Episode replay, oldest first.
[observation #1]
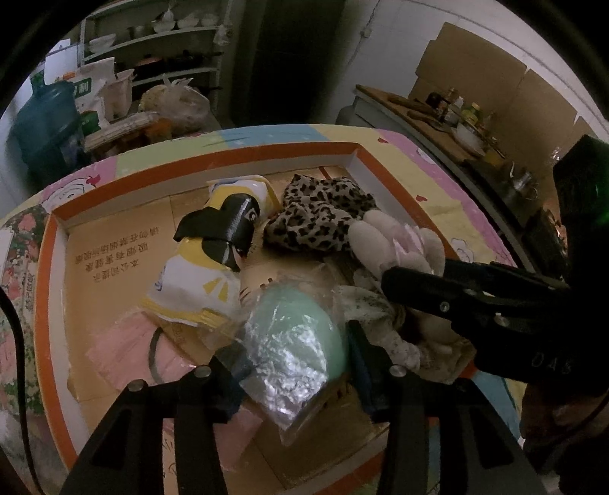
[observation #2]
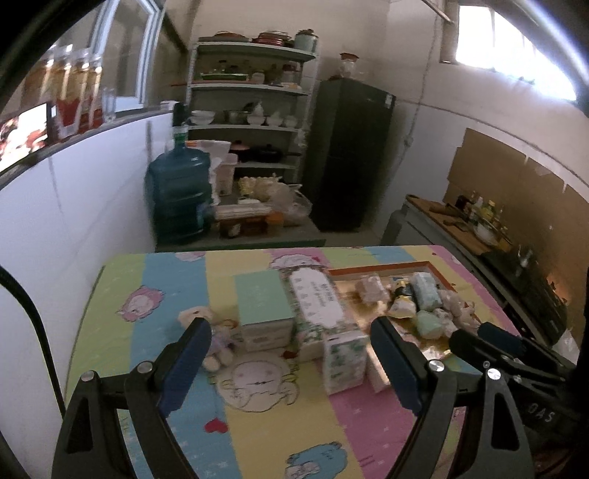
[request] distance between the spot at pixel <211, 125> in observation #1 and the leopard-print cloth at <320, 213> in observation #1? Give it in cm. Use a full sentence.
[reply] The actual distance between the spot at pixel <211, 125> in observation #1 and the leopard-print cloth at <320, 213> in observation #1 is close to 84.8 centimeters.
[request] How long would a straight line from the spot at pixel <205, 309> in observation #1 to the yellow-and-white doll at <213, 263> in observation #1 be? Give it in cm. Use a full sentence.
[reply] A straight line from the spot at pixel <205, 309> in observation #1 to the yellow-and-white doll at <213, 263> in observation #1 would be 2.3 centimeters long.
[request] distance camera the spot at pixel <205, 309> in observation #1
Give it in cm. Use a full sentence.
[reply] The depth of the spot at pixel <205, 309> in observation #1 is 10.1 centimeters.
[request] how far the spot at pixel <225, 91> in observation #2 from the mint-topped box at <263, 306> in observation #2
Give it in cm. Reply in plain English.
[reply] Straight-line distance, the spot at pixel <225, 91> in observation #2 to the mint-topped box at <263, 306> in observation #2: 206.5 centimeters.
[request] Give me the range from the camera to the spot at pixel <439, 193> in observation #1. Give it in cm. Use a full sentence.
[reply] The photo places the spot at pixel <439, 193> in observation #1 at a depth of 27.1 centimeters.
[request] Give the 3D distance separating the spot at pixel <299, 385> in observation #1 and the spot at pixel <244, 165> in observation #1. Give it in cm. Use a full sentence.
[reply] The estimated distance from the spot at pixel <244, 165> in observation #1 to the spot at pixel <299, 385> in observation #1 is 16.8 centimeters.
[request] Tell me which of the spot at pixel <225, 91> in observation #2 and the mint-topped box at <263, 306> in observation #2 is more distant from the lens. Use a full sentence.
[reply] Between the spot at pixel <225, 91> in observation #2 and the mint-topped box at <263, 306> in observation #2, the more distant from the lens is the spot at pixel <225, 91> in observation #2.
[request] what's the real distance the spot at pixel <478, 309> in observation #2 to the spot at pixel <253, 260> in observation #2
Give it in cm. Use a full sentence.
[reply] The distance of the spot at pixel <478, 309> in observation #2 from the spot at pixel <253, 260> in observation #2 is about 55.3 centimeters.
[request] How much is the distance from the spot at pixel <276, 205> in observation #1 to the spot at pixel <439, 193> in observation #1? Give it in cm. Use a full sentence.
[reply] Between the spot at pixel <276, 205> in observation #1 and the spot at pixel <439, 193> in observation #1, the distance is 24.2 centimeters.
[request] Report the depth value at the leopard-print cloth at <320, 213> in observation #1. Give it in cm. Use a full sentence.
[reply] The leopard-print cloth at <320, 213> in observation #1 appears at a camera distance of 14.9 centimeters.
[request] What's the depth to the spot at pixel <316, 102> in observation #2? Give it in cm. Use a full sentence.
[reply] The estimated depth of the spot at pixel <316, 102> in observation #2 from the camera is 177.7 centimeters.
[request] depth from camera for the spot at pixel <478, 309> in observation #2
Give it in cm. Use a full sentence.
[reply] The camera is separated from the spot at pixel <478, 309> in observation #2 by 40.9 centimeters.
